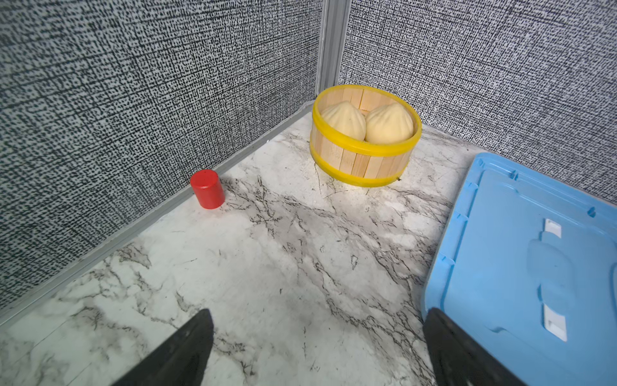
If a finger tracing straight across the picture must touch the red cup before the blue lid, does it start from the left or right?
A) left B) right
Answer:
A
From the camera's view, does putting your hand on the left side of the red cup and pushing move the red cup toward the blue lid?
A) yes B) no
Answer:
A
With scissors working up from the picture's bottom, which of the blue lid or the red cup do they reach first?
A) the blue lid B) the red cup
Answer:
A
